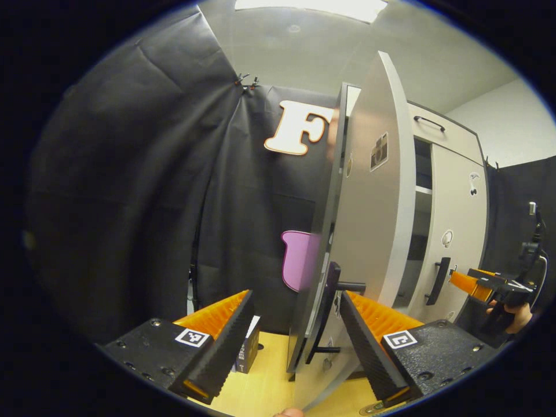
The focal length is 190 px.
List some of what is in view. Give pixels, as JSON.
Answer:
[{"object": "yellow wooden tabletop", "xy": [265, 381]}, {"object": "small dark box", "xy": [247, 350]}]

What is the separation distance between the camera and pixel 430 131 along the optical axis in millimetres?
345

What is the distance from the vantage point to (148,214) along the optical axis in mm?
383

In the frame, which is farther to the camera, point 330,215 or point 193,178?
point 193,178

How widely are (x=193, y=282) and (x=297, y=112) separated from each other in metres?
0.848

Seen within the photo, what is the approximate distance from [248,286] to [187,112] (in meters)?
0.710

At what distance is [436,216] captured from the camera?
1.112 ft

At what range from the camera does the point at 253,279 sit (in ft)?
2.151

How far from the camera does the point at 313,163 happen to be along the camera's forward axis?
0.663 meters

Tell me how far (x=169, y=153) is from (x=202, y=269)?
0.440 m

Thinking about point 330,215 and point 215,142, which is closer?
point 330,215

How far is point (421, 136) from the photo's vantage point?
0.348 meters

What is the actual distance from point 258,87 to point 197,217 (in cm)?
74.4

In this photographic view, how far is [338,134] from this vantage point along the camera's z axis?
34.8cm

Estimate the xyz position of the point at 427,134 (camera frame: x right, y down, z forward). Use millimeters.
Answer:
(402, -238, 345)

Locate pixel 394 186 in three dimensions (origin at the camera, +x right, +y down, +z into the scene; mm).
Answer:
(88, -20, 121)

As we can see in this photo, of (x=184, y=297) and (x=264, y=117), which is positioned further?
(x=264, y=117)

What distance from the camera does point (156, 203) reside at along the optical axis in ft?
1.327
